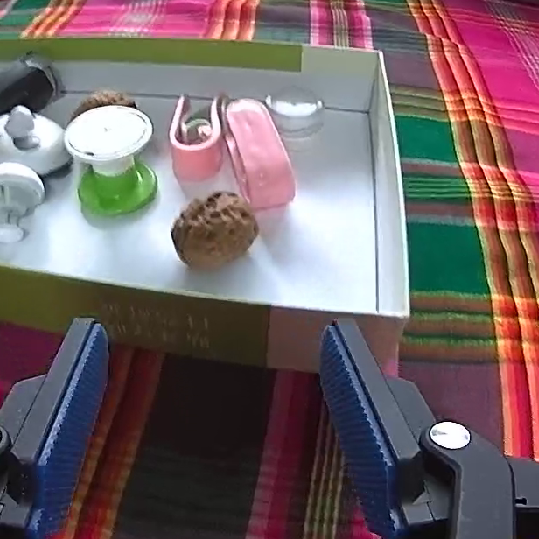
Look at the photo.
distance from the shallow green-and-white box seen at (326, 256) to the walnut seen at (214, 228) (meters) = 0.046
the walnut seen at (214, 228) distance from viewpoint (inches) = 7.0
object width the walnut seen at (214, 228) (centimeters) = 2.9
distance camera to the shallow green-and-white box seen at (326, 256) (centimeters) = 19.4
